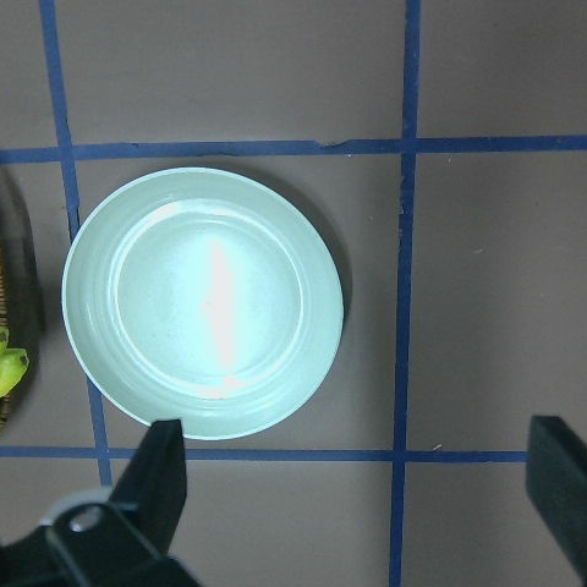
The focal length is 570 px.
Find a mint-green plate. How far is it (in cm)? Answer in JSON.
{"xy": [202, 296], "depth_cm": 42.0}
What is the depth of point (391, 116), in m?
0.386
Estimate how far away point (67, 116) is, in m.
0.396
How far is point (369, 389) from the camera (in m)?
0.440
